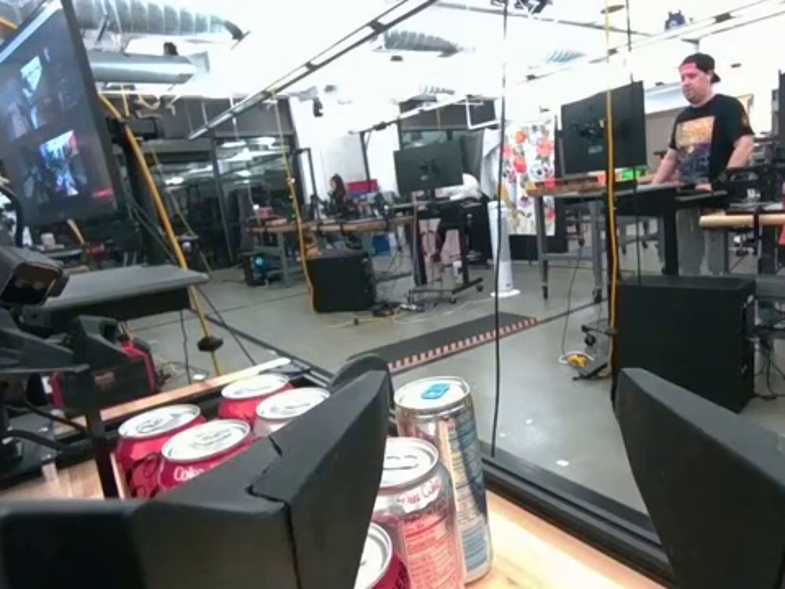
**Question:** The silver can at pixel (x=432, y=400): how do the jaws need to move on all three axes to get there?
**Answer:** Roughly 3 cm to the left, 13 cm down and 21 cm forward.

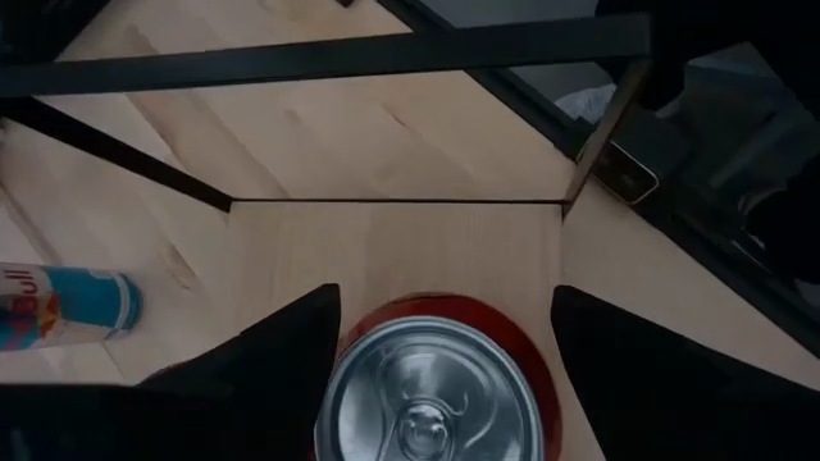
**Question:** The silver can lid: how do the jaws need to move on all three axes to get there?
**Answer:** Roughly 1 cm to the left, 1 cm down and 2 cm back.

